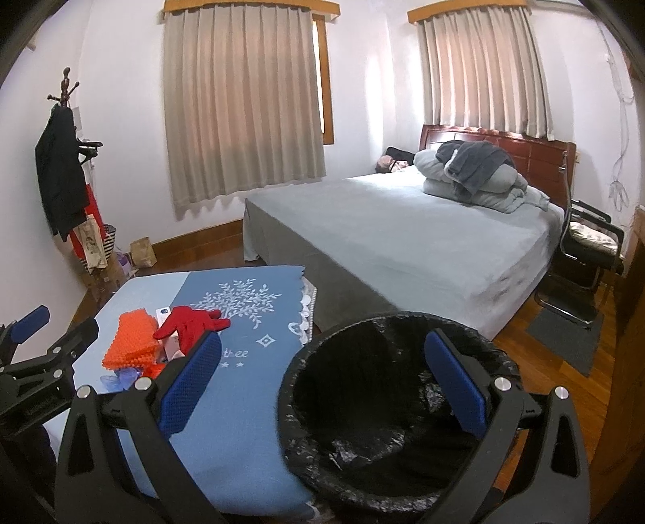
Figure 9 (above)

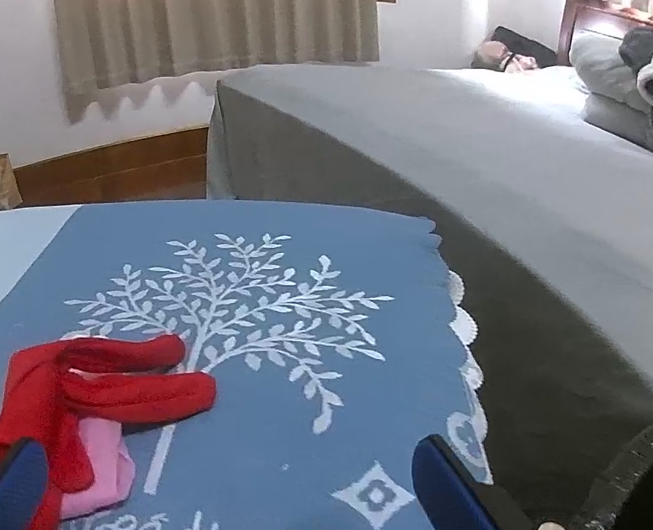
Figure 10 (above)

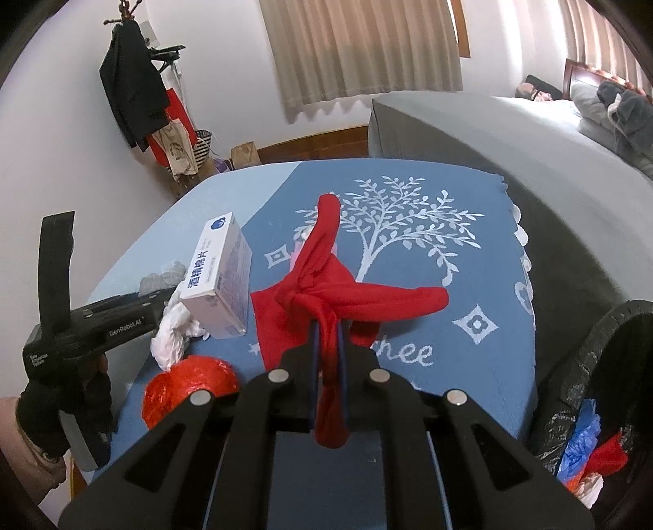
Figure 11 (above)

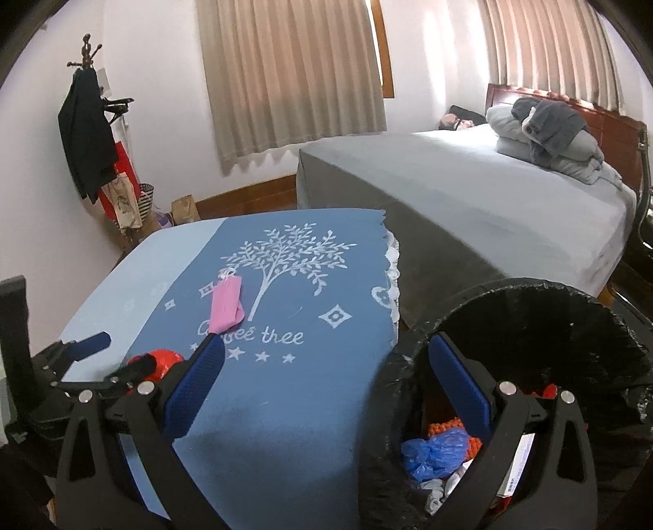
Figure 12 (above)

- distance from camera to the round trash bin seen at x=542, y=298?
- 8.1 inches
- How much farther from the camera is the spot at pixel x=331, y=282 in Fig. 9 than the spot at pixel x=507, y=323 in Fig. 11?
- 28.6 inches
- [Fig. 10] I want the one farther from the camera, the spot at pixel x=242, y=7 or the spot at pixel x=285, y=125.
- The spot at pixel x=242, y=7
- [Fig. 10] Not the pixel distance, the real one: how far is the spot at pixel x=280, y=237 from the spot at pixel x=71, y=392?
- 8.5 inches
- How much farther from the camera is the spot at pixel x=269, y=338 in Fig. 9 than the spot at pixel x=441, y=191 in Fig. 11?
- 5.2 inches
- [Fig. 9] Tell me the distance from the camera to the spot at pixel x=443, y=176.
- 54.5 inches
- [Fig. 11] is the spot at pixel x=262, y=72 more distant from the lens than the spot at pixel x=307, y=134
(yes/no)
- No
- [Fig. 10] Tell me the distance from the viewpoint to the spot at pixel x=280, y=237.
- 13.6 inches
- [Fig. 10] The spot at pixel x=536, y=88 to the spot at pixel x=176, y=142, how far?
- 65.6 inches
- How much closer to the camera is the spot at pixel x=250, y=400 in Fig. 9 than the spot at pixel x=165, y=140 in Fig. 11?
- 28.0 inches
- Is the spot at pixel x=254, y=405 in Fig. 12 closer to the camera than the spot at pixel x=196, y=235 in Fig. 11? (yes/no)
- Yes
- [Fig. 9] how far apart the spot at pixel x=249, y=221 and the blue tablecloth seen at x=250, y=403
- 67.1 inches
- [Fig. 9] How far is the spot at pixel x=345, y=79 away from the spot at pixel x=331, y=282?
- 100.1 inches
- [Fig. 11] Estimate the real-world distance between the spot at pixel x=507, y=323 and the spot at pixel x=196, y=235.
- 14.8 inches
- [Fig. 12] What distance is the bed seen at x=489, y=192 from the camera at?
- 22.9 inches
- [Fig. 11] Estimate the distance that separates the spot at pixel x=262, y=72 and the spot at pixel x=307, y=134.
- 26.6 inches
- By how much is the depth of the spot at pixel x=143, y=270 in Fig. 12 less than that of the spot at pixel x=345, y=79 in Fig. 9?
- 71.3 inches
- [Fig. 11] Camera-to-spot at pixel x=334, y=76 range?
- 58.9 inches
